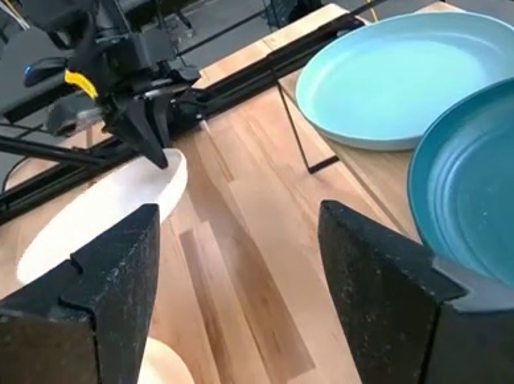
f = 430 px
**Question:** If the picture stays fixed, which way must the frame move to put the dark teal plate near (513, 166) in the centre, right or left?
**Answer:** right

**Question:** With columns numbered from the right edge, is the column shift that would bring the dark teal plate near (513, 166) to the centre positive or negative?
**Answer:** positive

